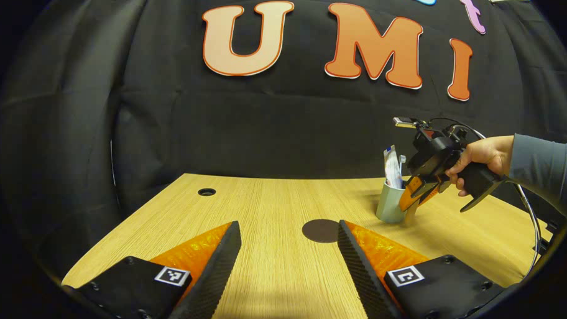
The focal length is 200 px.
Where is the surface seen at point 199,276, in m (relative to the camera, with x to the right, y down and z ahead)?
(-0.042, 0.067, 0.077)

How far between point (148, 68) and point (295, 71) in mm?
501

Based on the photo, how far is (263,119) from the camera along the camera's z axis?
626 mm

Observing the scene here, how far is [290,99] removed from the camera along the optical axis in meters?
0.60

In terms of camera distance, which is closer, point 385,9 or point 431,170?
point 431,170

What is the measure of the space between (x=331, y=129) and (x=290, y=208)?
32.5 centimetres

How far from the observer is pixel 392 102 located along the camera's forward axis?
603 mm

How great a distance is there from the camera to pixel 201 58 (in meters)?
0.55

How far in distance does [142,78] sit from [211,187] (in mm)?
481

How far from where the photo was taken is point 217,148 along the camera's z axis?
658 mm

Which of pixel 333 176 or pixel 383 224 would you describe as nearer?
pixel 383 224

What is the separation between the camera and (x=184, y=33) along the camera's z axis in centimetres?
50.9

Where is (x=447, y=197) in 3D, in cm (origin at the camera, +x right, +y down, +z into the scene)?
(56.7, 16.7, 50.6)

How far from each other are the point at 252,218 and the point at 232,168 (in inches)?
11.05

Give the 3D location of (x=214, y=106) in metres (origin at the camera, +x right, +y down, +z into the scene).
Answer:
(-0.228, -0.194, 0.605)

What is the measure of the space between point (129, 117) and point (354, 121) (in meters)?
0.77

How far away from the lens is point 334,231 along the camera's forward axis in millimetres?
408

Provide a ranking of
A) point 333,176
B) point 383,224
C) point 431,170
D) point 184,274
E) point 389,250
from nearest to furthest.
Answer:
1. point 184,274
2. point 389,250
3. point 431,170
4. point 383,224
5. point 333,176

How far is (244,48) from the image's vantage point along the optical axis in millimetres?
534

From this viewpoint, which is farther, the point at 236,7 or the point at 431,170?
the point at 236,7

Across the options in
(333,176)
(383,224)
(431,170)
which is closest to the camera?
(431,170)

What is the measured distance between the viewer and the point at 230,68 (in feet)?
1.83

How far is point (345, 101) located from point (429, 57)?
430mm
